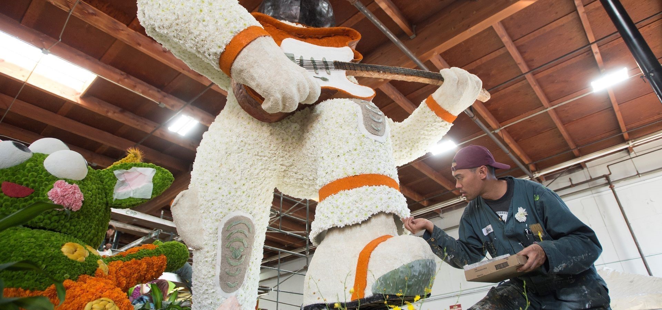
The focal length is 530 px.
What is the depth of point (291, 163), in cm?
253.4
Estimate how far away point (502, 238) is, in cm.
257.5
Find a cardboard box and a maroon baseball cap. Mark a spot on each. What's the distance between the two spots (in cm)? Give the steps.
Cardboard box: pixel (496, 269), depth ≈ 207.4 cm
Maroon baseball cap: pixel (475, 159), depth ≈ 281.3 cm
Gap in the image plane ≈ 44.5 cm
Depth gap = 281.3 - 207.4 = 73.9 cm
Total distance = sqrt(gap in the image plane^2 + depth gap^2) = sqrt(44.5^2 + 73.9^2) = 86.3 cm
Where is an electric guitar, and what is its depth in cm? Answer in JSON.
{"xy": [333, 77], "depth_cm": 260.8}
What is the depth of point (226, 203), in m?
2.332
